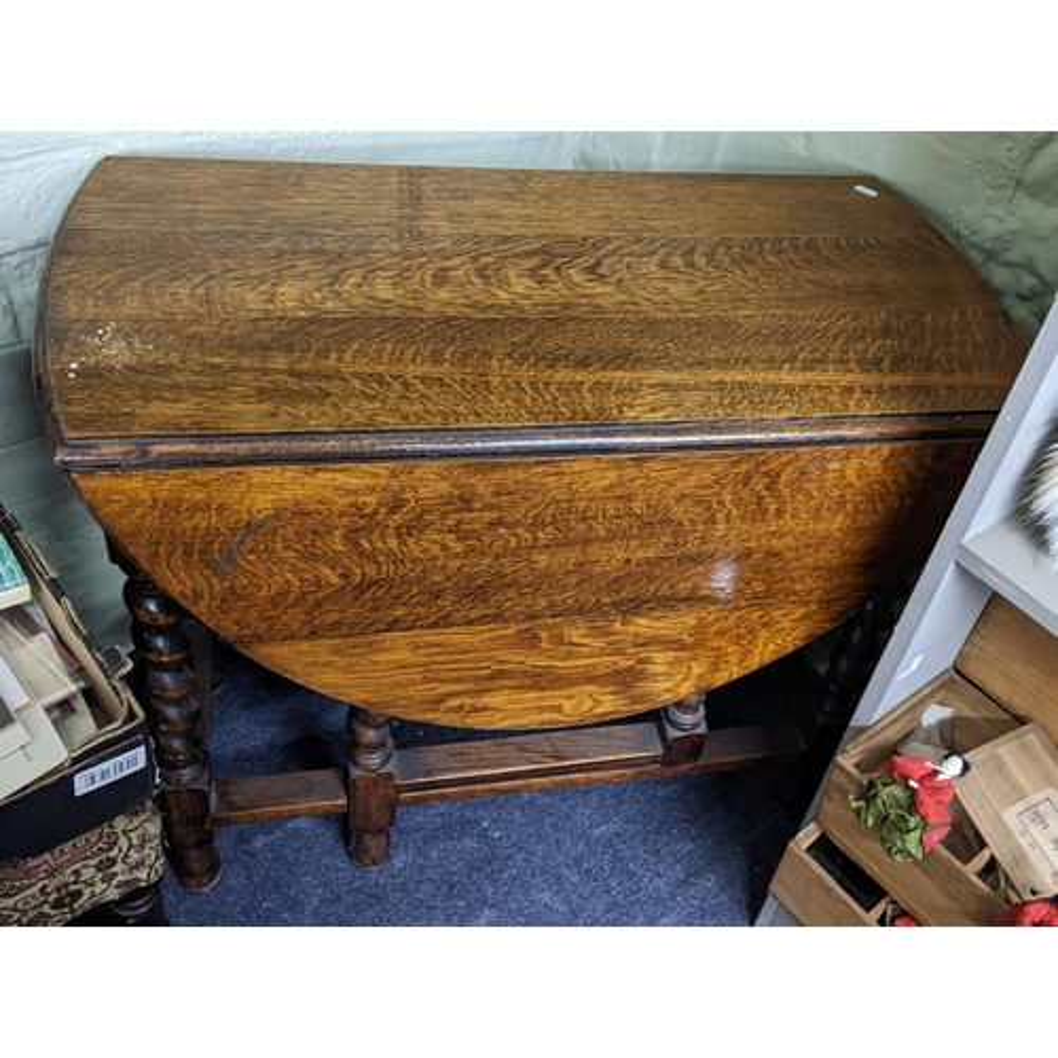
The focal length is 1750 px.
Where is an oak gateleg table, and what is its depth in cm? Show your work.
Position in the image: (500, 453)
Edge pixels: (68, 479), (991, 420)
Apparent span = √((991 - 68)² + (479 - 420)²) = 925 px
True span ≈ 84.1 cm
Depth = focal length · true span / apparent span = 1750 · 84.1 / 925 = 159.1 cm
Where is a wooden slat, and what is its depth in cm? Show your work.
Position in the image: (502, 769)
Edge pixels: (214, 803), (798, 735)
Apparent span = √((798 - 214)² + (803 - 735)²) = 588 px
True span ≈ 64.6 cm
Depth = focal length · true span / apparent span = 1750 · 64.6 / 588 = 192.3 cm
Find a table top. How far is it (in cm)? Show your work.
Position in the image: (494, 312)
Edge pixels: (45, 312), (1001, 312)
Apparent span = 1001 - 45 = 956 px
True span ≈ 87.4 cm
Depth = focal length · true span / apparent span = 1750 · 87.4 / 956 = 160.0 cm
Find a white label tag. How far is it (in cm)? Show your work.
Position in the image: (108, 771)
Edge pixels: (75, 790), (144, 754)
Apparent span = √((144 - 75)² + (790 - 754)²) = 78 px
True span ≈ 7.1 cm
Depth = focal length · true span / apparent span = 1750 · 7.1 / 78 = 159.3 cm
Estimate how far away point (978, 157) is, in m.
1.793
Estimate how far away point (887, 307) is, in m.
1.677
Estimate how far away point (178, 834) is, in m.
1.849
